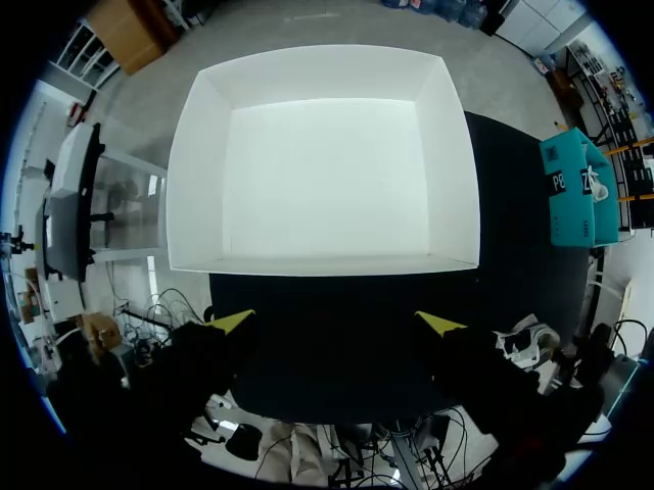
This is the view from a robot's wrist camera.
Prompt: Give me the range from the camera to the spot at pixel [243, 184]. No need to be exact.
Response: 35 cm

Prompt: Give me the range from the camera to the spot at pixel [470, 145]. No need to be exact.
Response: 20 cm

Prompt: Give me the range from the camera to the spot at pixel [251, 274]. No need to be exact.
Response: 22 cm

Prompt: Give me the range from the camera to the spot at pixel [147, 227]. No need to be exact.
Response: 106 cm

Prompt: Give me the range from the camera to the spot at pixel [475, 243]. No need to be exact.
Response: 21 cm

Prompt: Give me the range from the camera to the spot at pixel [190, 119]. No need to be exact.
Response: 23 cm

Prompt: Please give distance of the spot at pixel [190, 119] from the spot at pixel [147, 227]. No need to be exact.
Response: 133 cm

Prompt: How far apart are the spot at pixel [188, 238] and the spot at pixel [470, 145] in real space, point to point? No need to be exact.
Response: 39 cm

